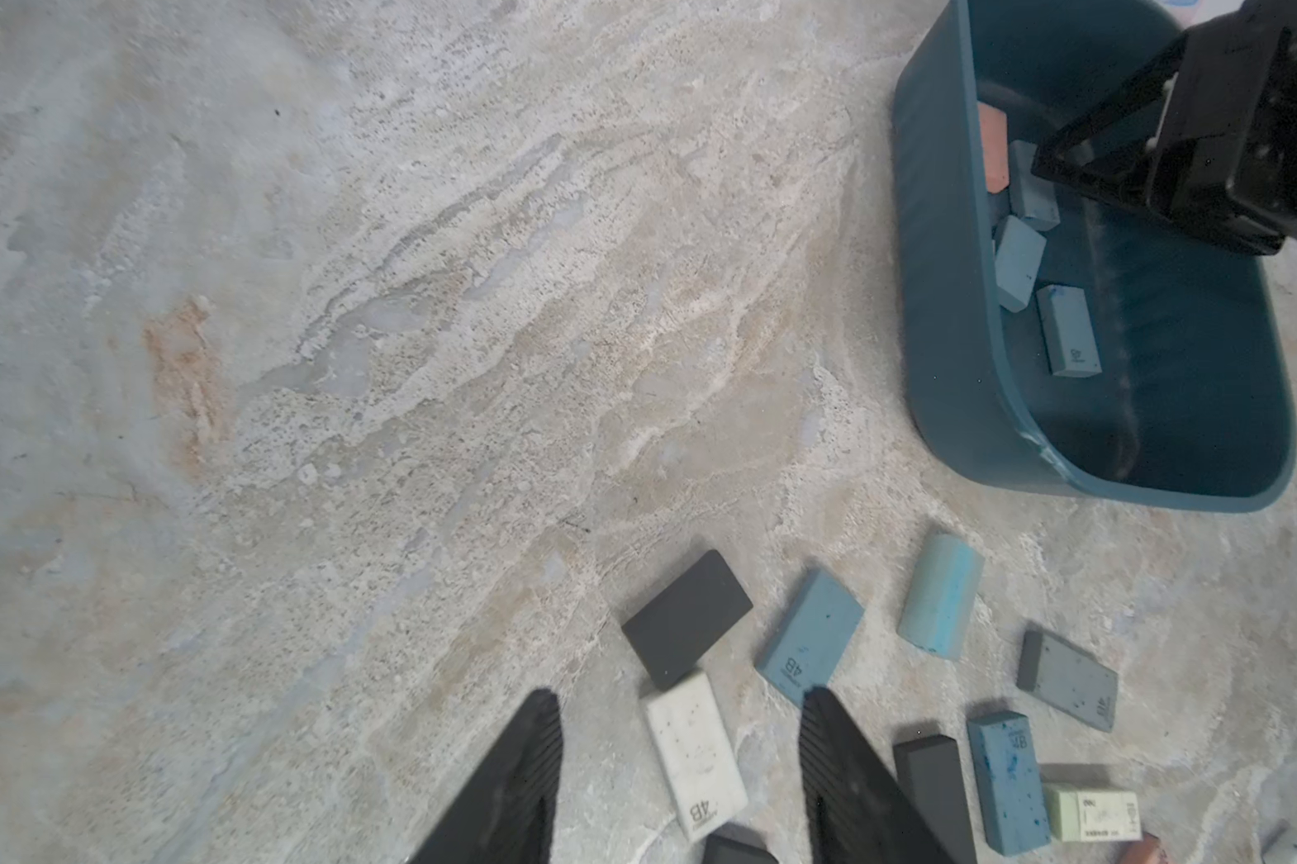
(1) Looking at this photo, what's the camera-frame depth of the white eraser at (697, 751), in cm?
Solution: 19 centimetres.
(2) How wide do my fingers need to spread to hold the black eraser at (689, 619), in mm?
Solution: 26 millimetres.
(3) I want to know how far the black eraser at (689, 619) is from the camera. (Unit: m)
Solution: 0.20 metres.
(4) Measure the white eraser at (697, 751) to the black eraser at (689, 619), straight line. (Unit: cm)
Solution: 4 centimetres.
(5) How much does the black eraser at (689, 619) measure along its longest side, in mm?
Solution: 44 millimetres.
